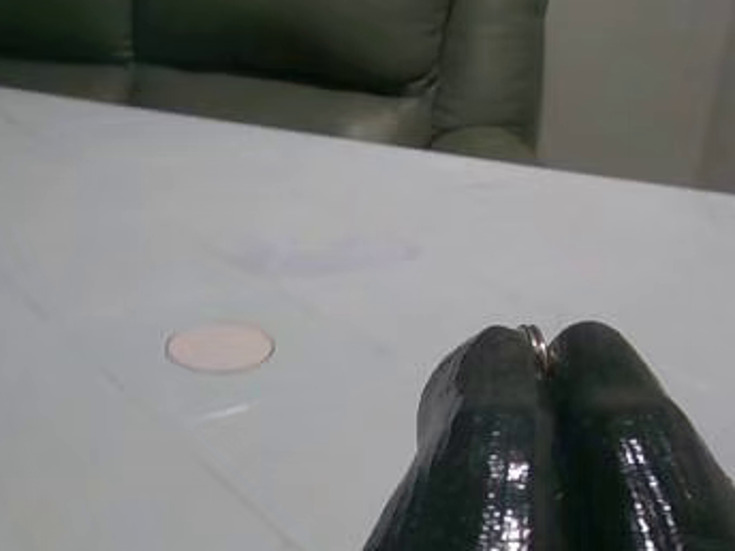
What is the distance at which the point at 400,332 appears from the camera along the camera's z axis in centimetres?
44.6

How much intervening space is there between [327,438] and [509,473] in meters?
0.29

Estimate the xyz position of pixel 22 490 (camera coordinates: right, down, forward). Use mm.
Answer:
(-120, 76, 318)

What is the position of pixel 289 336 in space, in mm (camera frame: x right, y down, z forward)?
(-38, 30, 433)

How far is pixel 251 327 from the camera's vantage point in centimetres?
44.0

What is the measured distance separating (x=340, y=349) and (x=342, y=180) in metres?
0.38

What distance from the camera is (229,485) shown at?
32.6 centimetres

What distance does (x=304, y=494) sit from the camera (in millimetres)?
322

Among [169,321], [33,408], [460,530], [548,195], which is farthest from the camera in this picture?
[548,195]

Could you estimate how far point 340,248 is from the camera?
0.55 meters

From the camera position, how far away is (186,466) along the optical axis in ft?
1.10

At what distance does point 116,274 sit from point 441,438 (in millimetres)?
434

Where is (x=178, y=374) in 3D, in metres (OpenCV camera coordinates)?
(-0.083, 0.044, 0.395)

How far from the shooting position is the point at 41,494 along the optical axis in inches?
12.43

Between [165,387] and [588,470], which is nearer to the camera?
[588,470]

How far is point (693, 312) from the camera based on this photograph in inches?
19.50

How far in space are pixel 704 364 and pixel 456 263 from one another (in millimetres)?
168

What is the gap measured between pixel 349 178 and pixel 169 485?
49.4cm

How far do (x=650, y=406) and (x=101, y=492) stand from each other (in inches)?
11.07

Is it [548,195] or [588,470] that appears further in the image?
[548,195]

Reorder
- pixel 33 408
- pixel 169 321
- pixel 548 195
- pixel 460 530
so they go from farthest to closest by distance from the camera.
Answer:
1. pixel 548 195
2. pixel 169 321
3. pixel 33 408
4. pixel 460 530

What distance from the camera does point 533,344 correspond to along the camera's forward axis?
0.10 m
